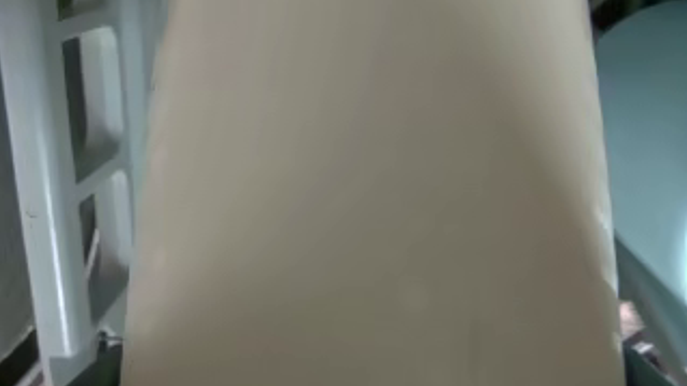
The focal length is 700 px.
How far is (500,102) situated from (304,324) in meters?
0.032

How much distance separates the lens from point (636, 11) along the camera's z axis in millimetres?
204

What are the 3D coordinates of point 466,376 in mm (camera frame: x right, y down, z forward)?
(12, 18, 69)

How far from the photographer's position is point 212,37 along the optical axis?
87mm

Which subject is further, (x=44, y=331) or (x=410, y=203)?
(x=44, y=331)

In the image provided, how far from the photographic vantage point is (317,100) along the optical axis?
0.251 feet

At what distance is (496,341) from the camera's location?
2.80 inches

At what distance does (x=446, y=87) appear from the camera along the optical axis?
0.076 m

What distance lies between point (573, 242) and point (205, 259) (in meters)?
0.041

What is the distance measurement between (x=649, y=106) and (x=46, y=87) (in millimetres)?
141

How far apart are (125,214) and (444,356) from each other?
5.90 inches

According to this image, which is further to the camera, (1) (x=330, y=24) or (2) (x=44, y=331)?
(2) (x=44, y=331)

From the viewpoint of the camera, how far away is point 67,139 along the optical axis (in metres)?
0.164

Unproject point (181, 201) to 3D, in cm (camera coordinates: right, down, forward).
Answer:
(-1.8, 0.1, 8.1)

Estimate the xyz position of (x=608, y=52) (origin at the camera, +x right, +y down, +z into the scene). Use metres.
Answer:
(0.078, -0.041, 0.199)

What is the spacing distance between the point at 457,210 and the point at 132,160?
0.145 metres

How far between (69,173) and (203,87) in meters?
0.094

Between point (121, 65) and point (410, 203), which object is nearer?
point (410, 203)

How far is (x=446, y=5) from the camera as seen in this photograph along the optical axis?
0.262 ft

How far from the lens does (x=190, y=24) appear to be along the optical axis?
0.301 ft

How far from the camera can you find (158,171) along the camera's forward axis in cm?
8.8
